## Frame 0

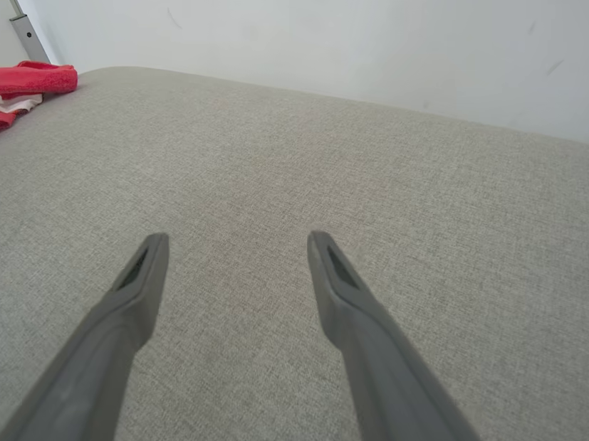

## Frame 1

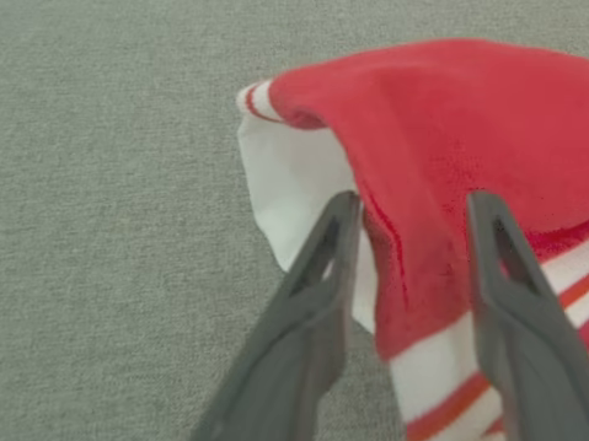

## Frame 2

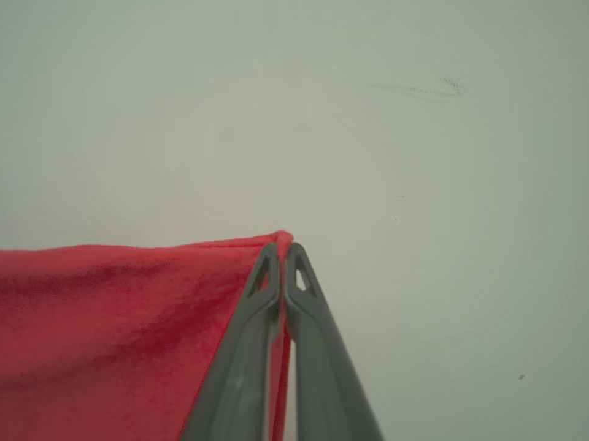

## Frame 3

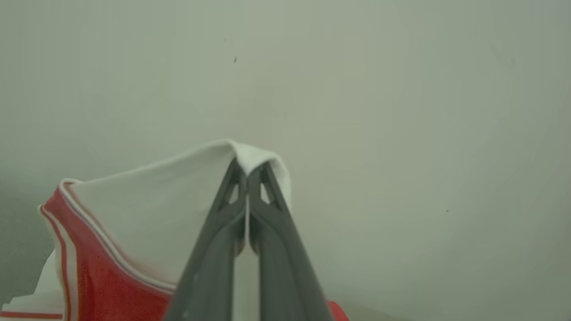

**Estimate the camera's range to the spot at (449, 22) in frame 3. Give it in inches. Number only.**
19.6

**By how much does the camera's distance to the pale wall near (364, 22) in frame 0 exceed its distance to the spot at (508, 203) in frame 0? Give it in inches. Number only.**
8.6

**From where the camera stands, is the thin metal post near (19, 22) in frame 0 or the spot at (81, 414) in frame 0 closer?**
spot at (81, 414) in frame 0

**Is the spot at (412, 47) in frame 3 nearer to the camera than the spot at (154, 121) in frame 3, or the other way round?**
spot at (154, 121) in frame 3

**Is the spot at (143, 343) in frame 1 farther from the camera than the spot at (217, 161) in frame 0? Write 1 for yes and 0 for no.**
0

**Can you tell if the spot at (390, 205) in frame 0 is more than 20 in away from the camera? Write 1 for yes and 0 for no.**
0

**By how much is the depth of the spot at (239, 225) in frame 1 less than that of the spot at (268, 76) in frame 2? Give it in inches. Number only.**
3.2

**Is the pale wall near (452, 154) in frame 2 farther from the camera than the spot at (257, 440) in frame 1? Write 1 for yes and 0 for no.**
1

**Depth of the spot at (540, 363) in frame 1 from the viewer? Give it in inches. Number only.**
2.6

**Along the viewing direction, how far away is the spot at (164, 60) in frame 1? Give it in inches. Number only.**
10.1

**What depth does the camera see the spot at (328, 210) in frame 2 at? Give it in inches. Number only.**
11.2

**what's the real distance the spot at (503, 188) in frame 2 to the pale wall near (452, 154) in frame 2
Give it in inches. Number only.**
2.1

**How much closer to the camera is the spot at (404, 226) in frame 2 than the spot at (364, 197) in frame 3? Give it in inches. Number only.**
13.1

